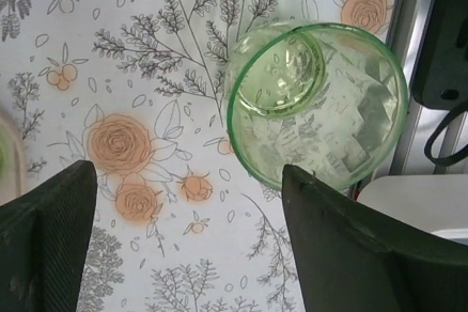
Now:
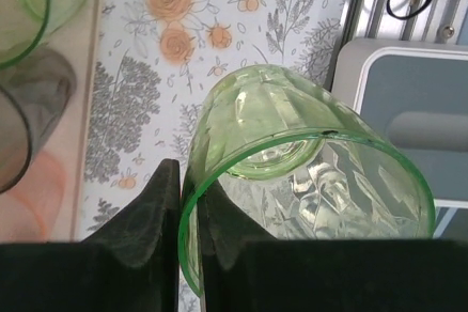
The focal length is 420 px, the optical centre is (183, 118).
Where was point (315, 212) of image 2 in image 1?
out of view
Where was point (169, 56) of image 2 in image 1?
[129, 216]
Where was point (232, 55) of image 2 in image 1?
[214, 207]
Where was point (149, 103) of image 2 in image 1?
[108, 271]
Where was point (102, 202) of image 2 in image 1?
out of view
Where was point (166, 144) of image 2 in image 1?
out of view
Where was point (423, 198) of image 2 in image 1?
moved
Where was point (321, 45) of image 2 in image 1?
hidden
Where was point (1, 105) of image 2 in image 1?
out of view
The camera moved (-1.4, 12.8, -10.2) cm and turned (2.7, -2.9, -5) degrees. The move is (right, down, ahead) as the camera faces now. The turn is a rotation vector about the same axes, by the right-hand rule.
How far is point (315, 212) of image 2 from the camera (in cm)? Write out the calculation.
Same point in image 1: out of view, so can't triangulate
Estimated depth ≈ 16.1 cm
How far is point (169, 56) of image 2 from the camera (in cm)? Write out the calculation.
Same point in image 1: (129, 216)
Lens distortion: small
With the camera's turn undone = (129, 216) rotated by (-2.7, 2.9, 5) degrees = (141, 232)
Parallax in y = 232 − 56 = 176 px
Pixels from centre = 232 − 118 = 114 px
Depth = (focal length × move down − pixels from centre × move ahead) / parallax = (420 × 12.8 − 114 × (-10.2)) / 176 = (5376 − (-1162.8)) / 176 = 6538.8 / 176 = 37.2 cm
